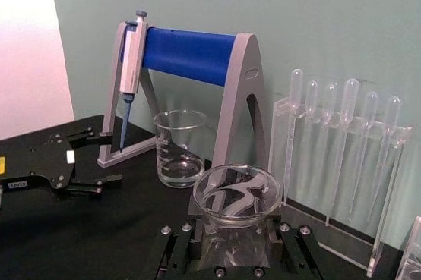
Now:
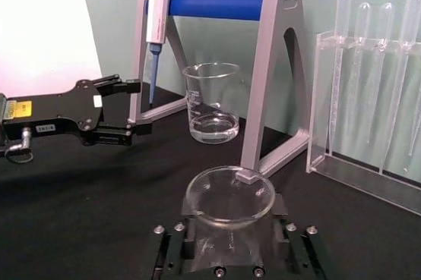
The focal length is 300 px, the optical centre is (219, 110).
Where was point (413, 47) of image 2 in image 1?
[350, 123]
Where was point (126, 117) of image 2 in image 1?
[95, 158]
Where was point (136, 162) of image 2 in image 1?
[104, 207]
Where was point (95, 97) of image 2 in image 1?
[68, 152]
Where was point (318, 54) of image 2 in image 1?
[275, 119]
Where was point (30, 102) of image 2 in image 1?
[3, 159]
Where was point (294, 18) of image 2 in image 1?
[255, 86]
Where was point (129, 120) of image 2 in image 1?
[99, 161]
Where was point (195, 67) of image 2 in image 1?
[165, 114]
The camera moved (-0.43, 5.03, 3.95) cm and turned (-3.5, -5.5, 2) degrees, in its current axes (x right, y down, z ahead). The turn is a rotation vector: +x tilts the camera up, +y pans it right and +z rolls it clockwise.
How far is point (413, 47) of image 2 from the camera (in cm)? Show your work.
Same point in image 1: (350, 123)
Lens distortion: small
With the camera's turn undone = (350, 123) rotated by (3.5, 5.5, -2) degrees = (386, 100)
Shift in y = 100 − 47 = 53 px
Pixels from centre = 100 − 110 = -10 px
Depth = (focal length × move down − pixels from centre × move ahead) / shift = (300 × 5.03 − (-10) × 3.95) / 53 = (1509 − (-39.5)) / 53 = 1548.5 / 53 = 29.2 cm
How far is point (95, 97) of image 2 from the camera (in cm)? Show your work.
Same point in image 1: (68, 152)
Lens distortion: small
With the camera's turn undone = (68, 152) rotated by (3.5, 5.5, -2) degrees = (105, 137)
Shift in y = 137 − 97 = 40 px
Pixels from centre = 137 − 110 = 27 px
Depth = (focal length × move down − pixels from centre × move ahead) / shift = (300 × 5.03 − 27 × 3.95) / 40 = (1509 − 106.65) / 40 = 1402.35 / 40 = 35.1 cm
